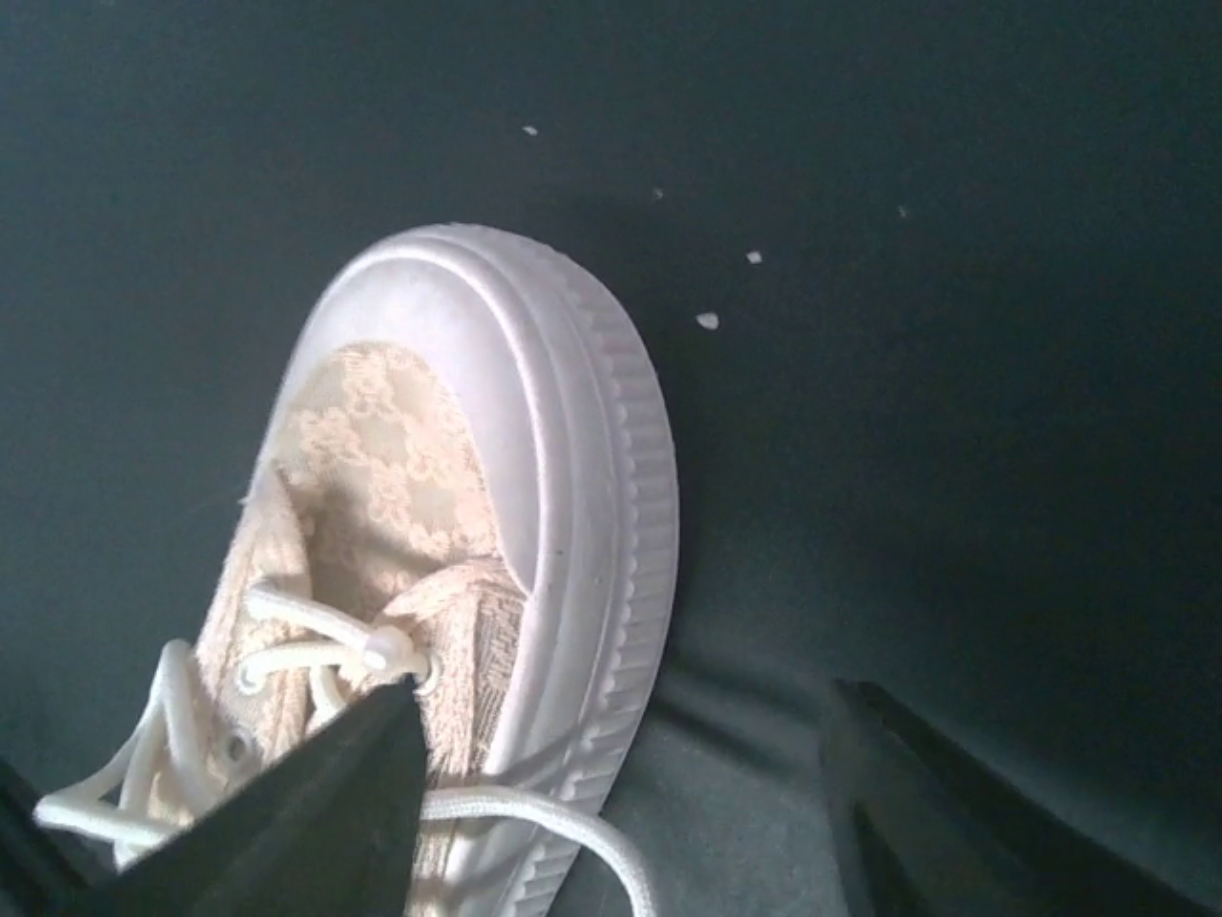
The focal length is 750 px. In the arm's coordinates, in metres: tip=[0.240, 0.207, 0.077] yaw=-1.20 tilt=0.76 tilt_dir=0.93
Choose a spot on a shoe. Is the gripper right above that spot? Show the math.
Shoe: at (405, 440)
Where the gripper would land: (772, 669)
Offset right in the picture ≈ -0.065 m
Offset up in the picture ≈ 0.048 m
Picture right, in the arm's axes = (cos(yaw), sin(yaw)) = (cos(-1.20), sin(-1.20)) = (0.362, -0.932)
Picture up, in the arm's axes = (-sin(yaw), cos(yaw)) = (0.932, 0.362)
Move = offset right · picture right + offset up · picture up = -0.065 · (0.362, -0.932) + 0.048 · (0.932, 0.362) = (0.021, 0.078) m
Goal = tip + move = (0.240, 0.207) + (0.021, 0.078) = (0.261, 0.285) m
Distance to move = √(0.021² + 0.078²) = 0.081 m
Lined up (within 0.02 m)? 0.081 ≥ 0.02, so no
